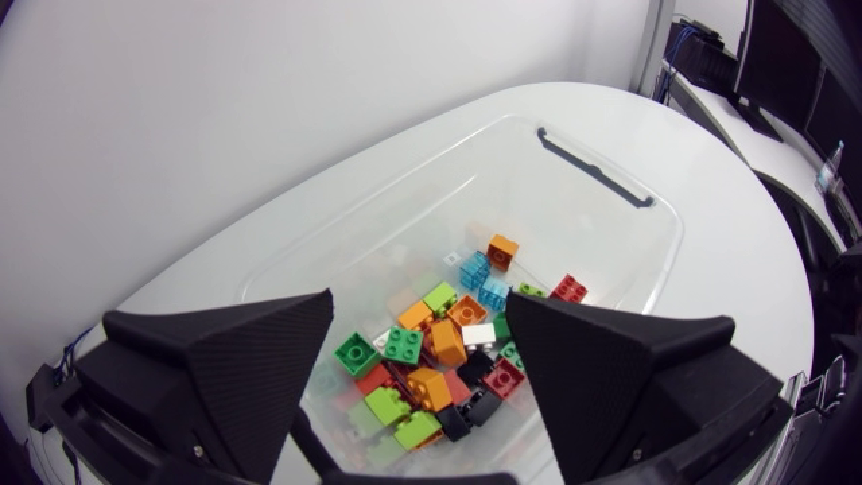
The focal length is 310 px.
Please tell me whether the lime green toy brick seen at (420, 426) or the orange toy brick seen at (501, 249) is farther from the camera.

orange toy brick

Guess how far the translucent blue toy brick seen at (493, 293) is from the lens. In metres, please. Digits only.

0.306

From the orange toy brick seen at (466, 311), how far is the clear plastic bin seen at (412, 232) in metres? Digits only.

0.116

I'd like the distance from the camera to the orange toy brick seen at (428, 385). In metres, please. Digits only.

0.226

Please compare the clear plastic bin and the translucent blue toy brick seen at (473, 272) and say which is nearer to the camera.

clear plastic bin

